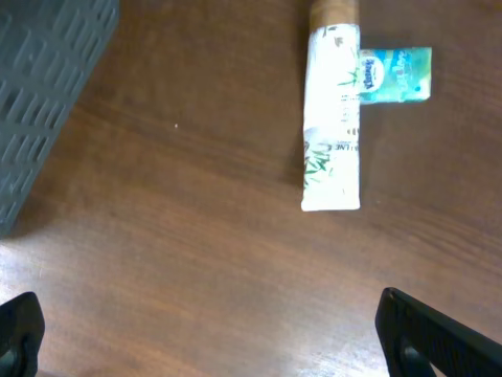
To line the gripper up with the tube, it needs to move 118 mm right.
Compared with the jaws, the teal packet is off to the right.
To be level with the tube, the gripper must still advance 270 mm.
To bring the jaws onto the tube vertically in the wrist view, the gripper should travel 15 mm up.
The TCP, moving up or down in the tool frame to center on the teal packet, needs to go 31 mm up.
